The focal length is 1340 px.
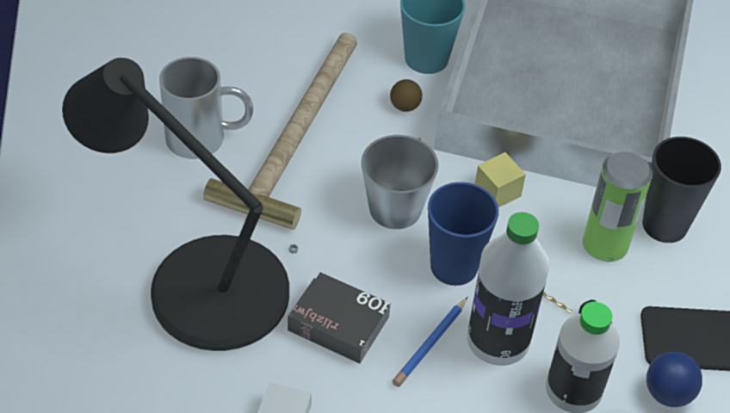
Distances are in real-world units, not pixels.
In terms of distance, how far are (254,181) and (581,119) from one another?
0.415 m

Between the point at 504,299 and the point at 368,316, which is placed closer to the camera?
the point at 504,299

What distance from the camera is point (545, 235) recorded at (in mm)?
1521

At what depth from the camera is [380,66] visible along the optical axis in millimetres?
1683

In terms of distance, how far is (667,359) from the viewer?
4.450 ft

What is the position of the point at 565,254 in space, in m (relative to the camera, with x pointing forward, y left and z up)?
(1.505, -0.225, -0.054)

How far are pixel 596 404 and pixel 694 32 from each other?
0.606 metres

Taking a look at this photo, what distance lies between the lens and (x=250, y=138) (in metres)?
1.596

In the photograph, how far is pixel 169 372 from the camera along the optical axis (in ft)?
4.534

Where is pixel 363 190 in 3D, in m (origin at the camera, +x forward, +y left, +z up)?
(1.552, 0.002, 0.019)

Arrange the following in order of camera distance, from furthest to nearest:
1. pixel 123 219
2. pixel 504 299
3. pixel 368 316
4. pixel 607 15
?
pixel 607 15 → pixel 123 219 → pixel 368 316 → pixel 504 299

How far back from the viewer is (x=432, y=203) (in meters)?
1.421

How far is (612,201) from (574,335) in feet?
0.608

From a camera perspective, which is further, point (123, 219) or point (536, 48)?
point (536, 48)

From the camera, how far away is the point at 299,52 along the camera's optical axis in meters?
1.694

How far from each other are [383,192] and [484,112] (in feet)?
0.797

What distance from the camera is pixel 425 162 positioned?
1.503 metres
